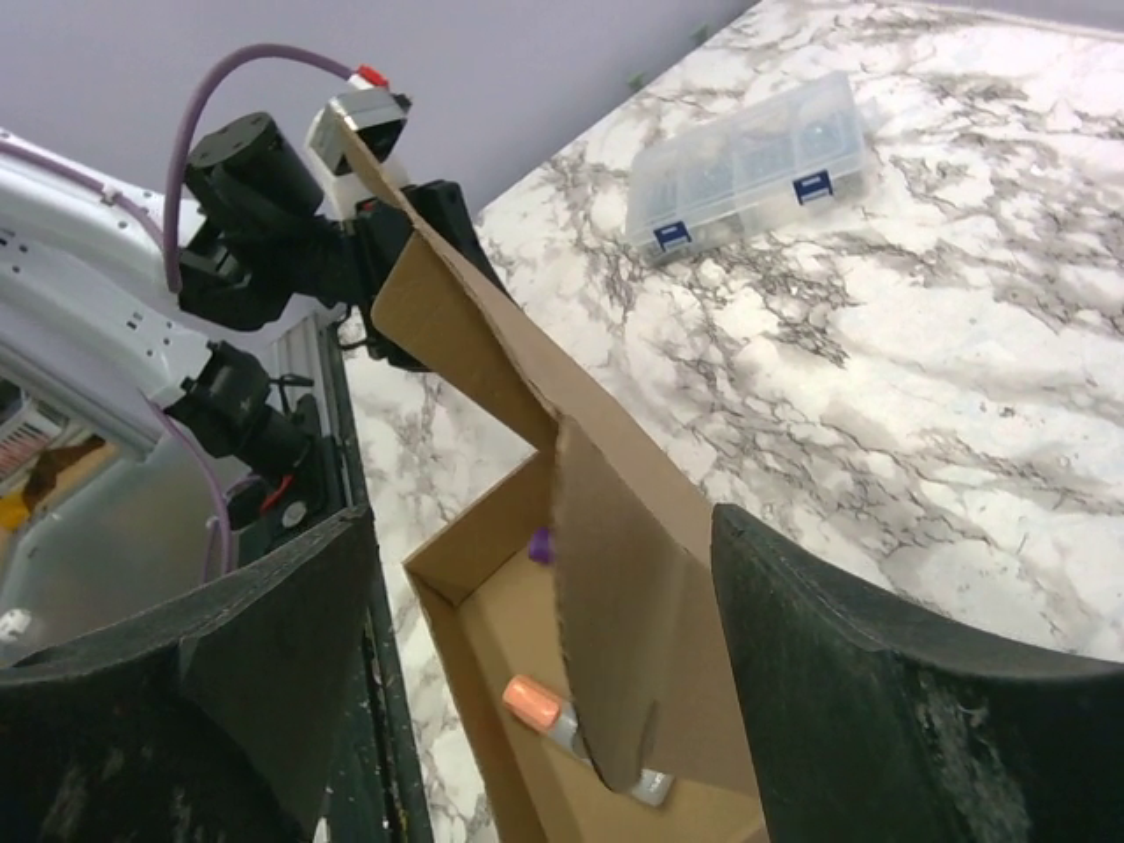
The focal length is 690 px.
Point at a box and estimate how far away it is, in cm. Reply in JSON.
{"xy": [759, 167], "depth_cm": 56.8}
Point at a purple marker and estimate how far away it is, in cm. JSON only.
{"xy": [536, 552], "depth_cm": 47.9}
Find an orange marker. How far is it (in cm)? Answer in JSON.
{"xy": [529, 701], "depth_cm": 40.8}
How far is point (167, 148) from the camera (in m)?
0.772
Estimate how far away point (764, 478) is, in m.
0.441
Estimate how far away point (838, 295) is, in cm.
50.1
